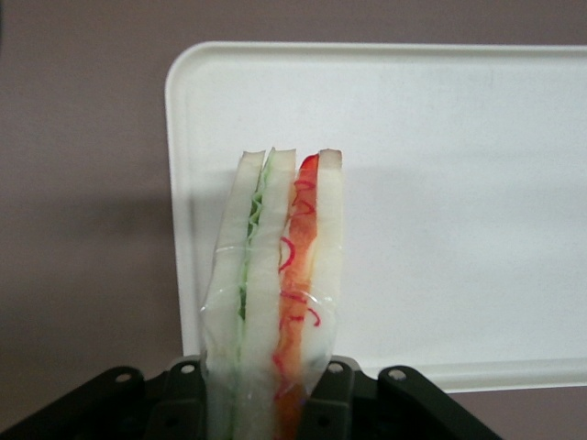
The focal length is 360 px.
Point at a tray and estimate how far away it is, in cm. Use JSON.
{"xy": [461, 139], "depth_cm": 26.7}
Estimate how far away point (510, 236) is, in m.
0.28
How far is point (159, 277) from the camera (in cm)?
27.2
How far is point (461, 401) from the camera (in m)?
0.30
